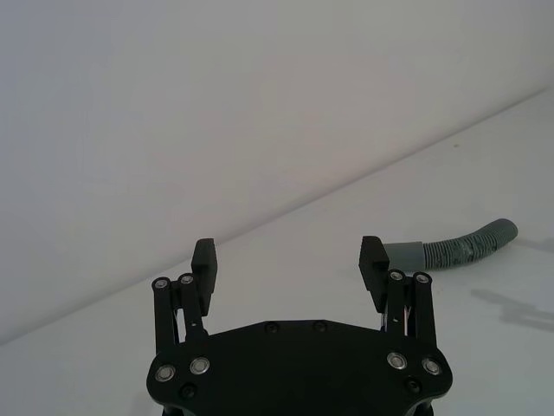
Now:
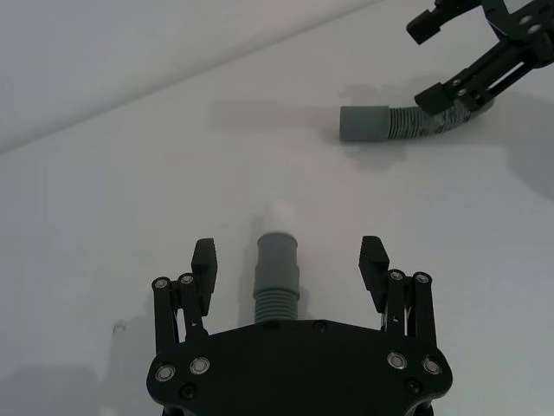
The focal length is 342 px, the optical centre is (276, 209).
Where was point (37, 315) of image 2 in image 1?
out of view
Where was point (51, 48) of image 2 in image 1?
[164, 213]
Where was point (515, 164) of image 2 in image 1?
[553, 284]
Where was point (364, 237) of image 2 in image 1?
on the gripper
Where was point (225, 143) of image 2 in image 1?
[289, 276]
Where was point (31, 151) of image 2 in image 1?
[138, 287]
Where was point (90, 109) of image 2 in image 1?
[183, 253]
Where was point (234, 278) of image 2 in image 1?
hidden
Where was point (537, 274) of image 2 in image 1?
out of view
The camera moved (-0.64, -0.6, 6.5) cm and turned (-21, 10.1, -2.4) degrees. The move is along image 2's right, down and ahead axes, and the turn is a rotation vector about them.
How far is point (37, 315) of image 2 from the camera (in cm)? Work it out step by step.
In image 1: out of view, so can't triangulate
Estimated depth ≈ 23.0 cm
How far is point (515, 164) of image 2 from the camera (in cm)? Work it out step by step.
In image 1: (553, 284)
Lens distortion: small
Corrected for the turn = (553, 284) rotated by (21, -10.1, 2.4) degrees = (461, 165)
Disparity in x = 461 - 515 = -54 px
Pixels from centre = 461 - 276 = 185 px
Depth = (focal length · move right - pixels from centre · move ahead) / disparity = (342 · (-0.64) - 185 · 6.5) / (-54) = (-218.88 - 1202.5) / (-54) = -1421.38 / (-54) = 26.3 cm
